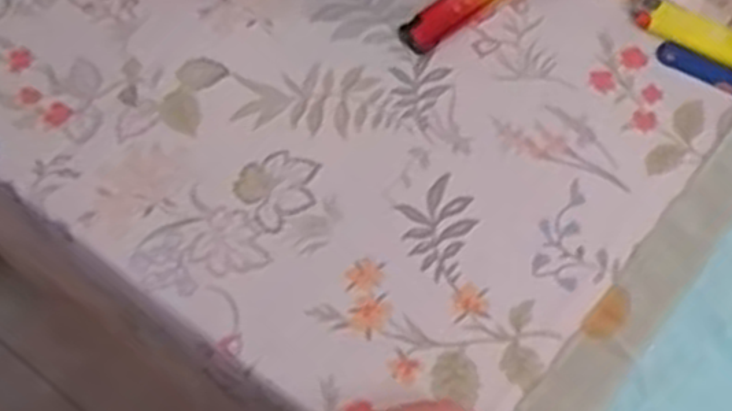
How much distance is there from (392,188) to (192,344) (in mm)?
123

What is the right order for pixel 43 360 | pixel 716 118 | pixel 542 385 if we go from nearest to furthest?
pixel 542 385 < pixel 716 118 < pixel 43 360

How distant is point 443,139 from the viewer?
1.755ft

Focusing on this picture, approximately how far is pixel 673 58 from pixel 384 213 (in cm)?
17.9

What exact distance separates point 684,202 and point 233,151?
22.9cm

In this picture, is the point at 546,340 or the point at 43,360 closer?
the point at 546,340

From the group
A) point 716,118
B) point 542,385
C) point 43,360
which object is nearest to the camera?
point 542,385

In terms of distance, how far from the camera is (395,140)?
0.536 meters

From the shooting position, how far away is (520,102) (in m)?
0.543

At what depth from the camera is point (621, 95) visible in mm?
544

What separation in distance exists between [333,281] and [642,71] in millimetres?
200

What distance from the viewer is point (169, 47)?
1.861ft

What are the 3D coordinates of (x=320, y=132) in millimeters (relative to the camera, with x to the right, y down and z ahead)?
(-23, -38, 541)

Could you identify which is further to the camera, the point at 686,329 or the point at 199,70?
the point at 199,70

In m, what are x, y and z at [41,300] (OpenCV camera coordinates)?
(-0.407, 0.120, 1.356)

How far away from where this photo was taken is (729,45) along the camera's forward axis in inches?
21.64

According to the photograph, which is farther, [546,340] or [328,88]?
[328,88]

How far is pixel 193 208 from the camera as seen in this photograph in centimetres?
52.3

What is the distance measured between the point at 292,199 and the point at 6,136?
0.496ft

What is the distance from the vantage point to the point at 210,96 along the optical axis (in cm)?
55.4

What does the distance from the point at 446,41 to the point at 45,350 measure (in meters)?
0.913

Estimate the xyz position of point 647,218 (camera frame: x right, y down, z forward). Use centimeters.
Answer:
(14.0, 0.7, 51.1)

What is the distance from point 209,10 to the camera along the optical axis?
1.889 ft
